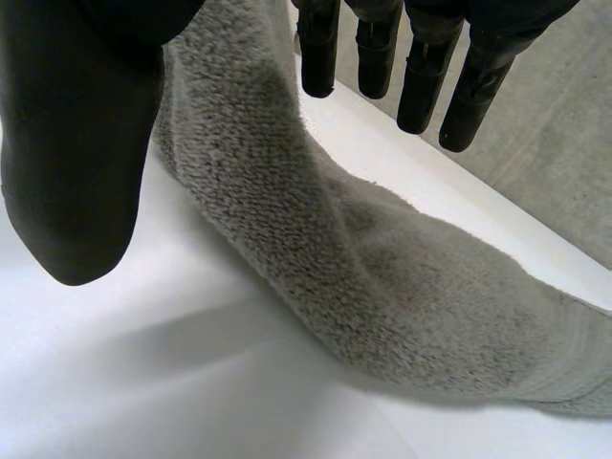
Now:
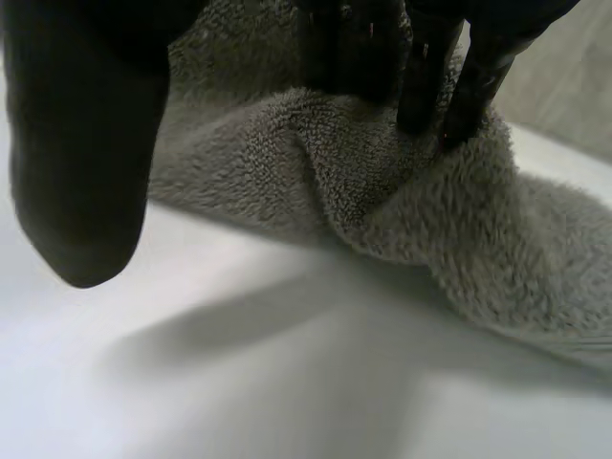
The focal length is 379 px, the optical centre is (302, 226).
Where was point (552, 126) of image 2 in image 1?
[508, 184]
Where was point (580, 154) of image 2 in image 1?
[527, 212]
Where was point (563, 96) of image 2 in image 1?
[521, 160]
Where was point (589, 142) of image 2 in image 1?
[535, 203]
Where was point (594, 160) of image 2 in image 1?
[537, 219]
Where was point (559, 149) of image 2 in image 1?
[511, 205]
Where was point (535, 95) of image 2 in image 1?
[499, 155]
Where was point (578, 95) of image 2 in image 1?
[532, 162]
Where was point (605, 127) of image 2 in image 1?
[549, 193]
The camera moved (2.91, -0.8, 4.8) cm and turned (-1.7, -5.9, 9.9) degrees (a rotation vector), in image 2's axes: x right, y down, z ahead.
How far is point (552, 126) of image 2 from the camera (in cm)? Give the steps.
Same point in image 1: (508, 184)
Lens distortion: small
Corrected for the turn = (508, 184) rotated by (1.7, 5.9, -9.9) degrees = (551, 129)
Shift in y = 129 - 126 = 3 px, too small to triangulate
Depth by eye ≈ 52.7 cm
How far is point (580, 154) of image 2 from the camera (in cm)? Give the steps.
Same point in image 1: (527, 212)
Lens distortion: small
Corrected for the turn = (527, 212) rotated by (1.7, 5.9, -9.9) degrees = (577, 155)
Shift in x = 577 - 580 = -3 px, too small to triangulate
Depth by eye ≈ 51.0 cm
